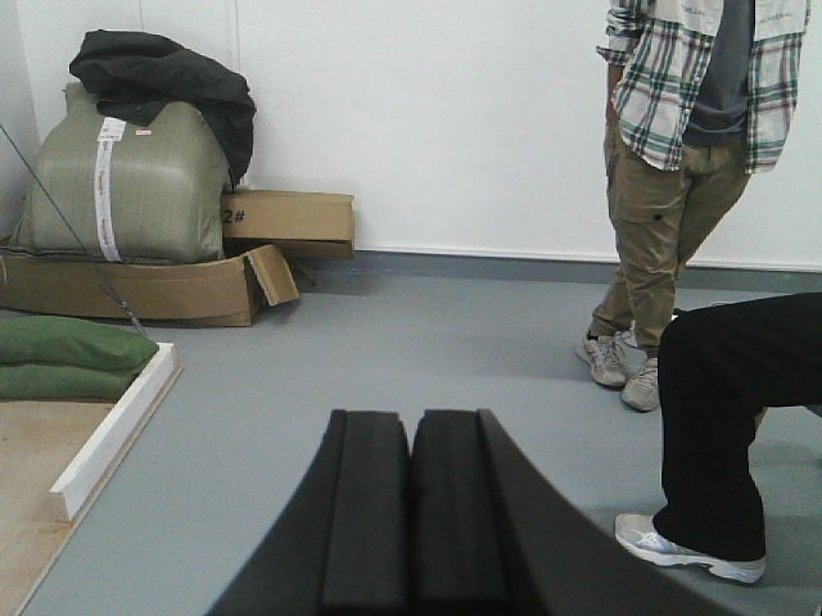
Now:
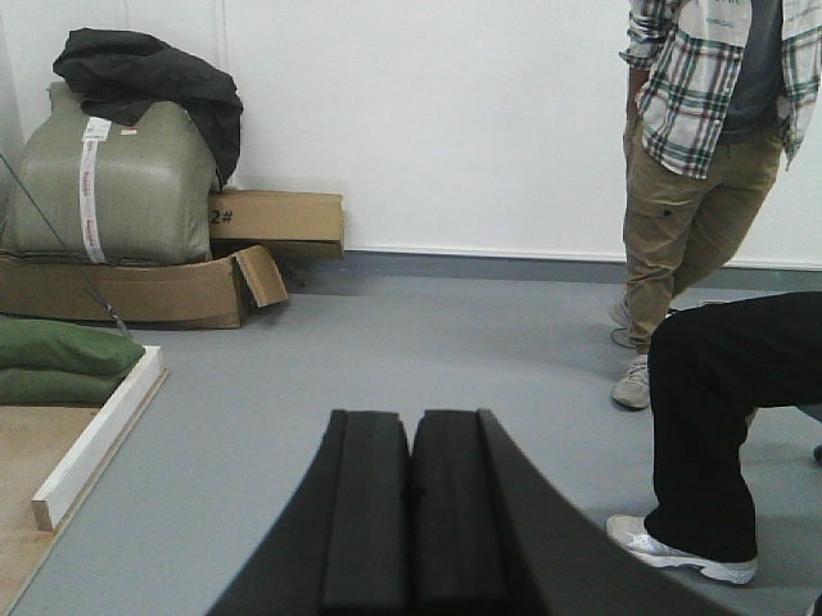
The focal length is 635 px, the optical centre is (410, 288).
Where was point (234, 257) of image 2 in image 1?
[246, 256]
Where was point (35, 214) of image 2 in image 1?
[51, 213]
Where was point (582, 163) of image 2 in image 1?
[592, 165]
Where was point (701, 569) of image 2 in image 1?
[710, 567]
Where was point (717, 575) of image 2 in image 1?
[725, 574]
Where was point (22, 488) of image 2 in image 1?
[39, 480]
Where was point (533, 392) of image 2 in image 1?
[542, 391]
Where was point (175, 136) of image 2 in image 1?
[189, 136]
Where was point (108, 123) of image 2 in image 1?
[123, 124]
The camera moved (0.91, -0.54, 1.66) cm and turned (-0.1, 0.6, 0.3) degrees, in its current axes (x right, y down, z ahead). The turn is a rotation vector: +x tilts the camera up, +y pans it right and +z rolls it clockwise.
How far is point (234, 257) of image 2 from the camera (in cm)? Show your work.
Same point in image 1: (246, 256)
Lens distortion: small
Corrected for the turn = (246, 256) rotated by (0.1, -0.6, -0.3) degrees = (239, 256)
Shift in x = 239 − 234 = 5 px, too small to triangulate
Depth by eye ≈ 215.9 cm
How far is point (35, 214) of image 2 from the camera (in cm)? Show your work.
Same point in image 1: (51, 213)
Lens distortion: small
Corrected for the turn = (51, 213) rotated by (0.1, -0.6, -0.3) degrees = (42, 213)
Shift in x = 42 − 35 = 7 px, too small to triangulate
Depth by eye ≈ 198.5 cm
